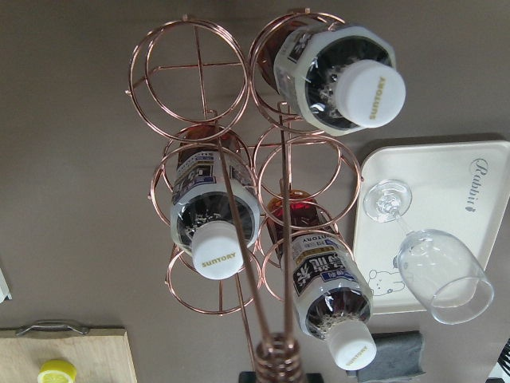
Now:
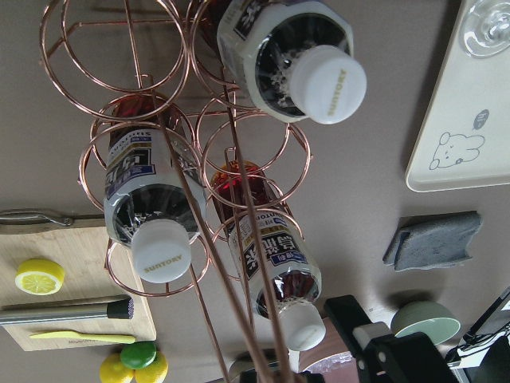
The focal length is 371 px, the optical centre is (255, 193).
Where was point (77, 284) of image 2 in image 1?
[85, 382]
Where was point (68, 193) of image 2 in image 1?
[88, 308]
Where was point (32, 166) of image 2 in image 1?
[65, 288]
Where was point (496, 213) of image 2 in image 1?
[437, 333]
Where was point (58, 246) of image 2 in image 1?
[75, 350]
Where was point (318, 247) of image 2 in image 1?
hidden
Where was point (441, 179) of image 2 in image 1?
[379, 304]
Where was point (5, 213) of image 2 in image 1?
[39, 322]
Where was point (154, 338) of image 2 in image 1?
out of view
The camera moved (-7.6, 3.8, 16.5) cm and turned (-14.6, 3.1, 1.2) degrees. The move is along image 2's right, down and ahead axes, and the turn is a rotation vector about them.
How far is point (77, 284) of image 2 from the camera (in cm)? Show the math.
In image 1: (85, 382)
Lens distortion: small
Without the rotation = (85, 382) rotated by (14.6, -3.1, -1.2) degrees = (80, 281)
Shift in x = 80 - 77 = 3 px, too small to triangulate
Estimated depth ~ 55.2 cm
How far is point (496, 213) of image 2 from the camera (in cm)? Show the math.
In image 1: (437, 333)
Lens distortion: small
Without the rotation = (437, 333) rotated by (14.6, -3.1, -1.2) degrees = (405, 227)
Shift in x = 405 - 496 = -91 px
Pixels from centre = 405 - 255 = 150 px
Depth = (focal length * move right - pixels from centre * move ahead) / shift = (371 * (-7.6) - 150 * 16.5) / (-91) = (-2819.6 - 2475) / (-91) = -5294.6 / (-91) = 58.2 cm
